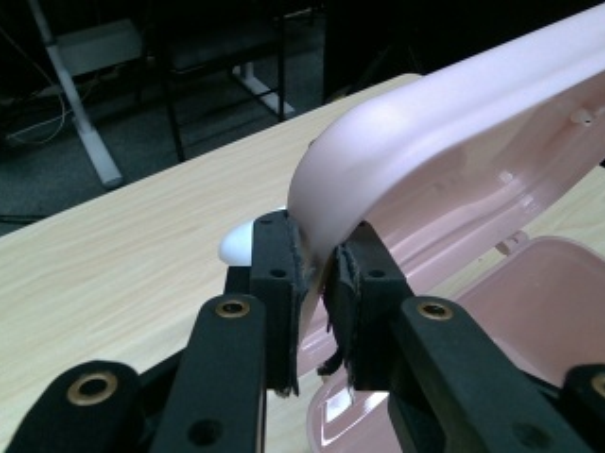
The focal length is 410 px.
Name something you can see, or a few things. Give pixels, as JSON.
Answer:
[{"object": "lid", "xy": [479, 142]}]

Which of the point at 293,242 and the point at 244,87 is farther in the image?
the point at 244,87

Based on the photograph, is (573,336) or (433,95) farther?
(573,336)

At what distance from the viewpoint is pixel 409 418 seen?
7.2 centimetres

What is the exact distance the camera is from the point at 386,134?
0.297ft

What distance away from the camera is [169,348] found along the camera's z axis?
353 mm

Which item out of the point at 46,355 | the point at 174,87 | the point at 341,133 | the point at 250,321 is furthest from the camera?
the point at 174,87

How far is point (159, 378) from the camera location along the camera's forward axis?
2.59 inches

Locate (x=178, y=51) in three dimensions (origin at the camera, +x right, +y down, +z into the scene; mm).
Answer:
(-374, -527, 1210)

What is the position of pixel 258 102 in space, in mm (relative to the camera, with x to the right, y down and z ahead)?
(-202, -558, 1838)

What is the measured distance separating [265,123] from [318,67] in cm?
60.3

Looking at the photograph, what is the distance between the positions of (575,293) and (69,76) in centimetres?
164.1

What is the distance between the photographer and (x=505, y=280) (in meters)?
0.285

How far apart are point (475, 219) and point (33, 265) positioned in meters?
0.418

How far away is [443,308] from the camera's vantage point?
2.93 inches

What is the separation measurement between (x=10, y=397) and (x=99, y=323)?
0.285 feet

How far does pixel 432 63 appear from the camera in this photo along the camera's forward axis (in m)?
1.347

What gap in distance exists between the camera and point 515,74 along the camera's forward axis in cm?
10.2
